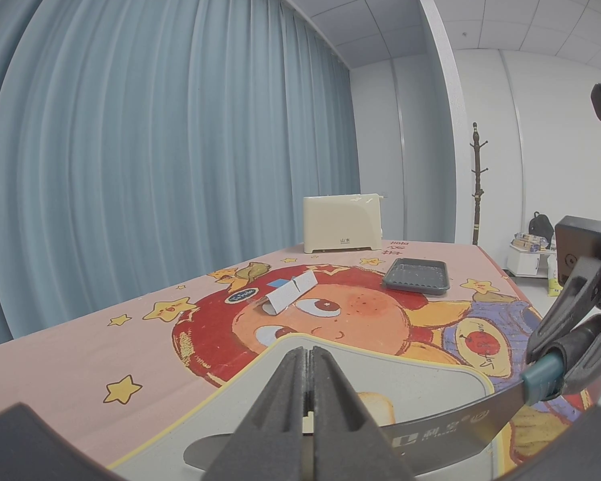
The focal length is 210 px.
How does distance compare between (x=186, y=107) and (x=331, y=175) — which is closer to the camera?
(x=186, y=107)

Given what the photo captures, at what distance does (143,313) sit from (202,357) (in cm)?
16.7

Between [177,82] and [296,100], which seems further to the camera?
[296,100]

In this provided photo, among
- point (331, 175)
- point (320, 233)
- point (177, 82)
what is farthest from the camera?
point (331, 175)

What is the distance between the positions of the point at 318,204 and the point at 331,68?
2.431 meters

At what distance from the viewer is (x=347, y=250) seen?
0.586 meters

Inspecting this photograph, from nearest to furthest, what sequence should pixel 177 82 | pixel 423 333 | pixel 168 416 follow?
pixel 168 416 → pixel 423 333 → pixel 177 82

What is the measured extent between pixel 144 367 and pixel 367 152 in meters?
2.994

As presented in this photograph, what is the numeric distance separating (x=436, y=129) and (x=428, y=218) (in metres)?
1.123

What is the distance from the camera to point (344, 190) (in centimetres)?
229.9

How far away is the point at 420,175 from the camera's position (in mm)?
2325

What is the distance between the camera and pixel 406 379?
135mm

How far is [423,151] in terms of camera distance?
2.241 metres

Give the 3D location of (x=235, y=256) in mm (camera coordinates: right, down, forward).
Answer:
(-356, 87, 1121)

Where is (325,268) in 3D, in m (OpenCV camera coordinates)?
(0.053, 0.060, 0.445)

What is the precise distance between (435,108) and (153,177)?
2932mm

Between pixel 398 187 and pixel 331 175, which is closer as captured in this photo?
pixel 331 175

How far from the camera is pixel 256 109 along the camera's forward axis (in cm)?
117.5

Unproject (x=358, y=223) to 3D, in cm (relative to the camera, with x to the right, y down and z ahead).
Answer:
(15.9, -4.8, 56.6)

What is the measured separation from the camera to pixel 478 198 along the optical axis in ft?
5.973

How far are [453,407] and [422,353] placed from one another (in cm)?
6.5

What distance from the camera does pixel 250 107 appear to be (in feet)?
3.685

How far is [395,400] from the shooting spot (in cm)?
11.6
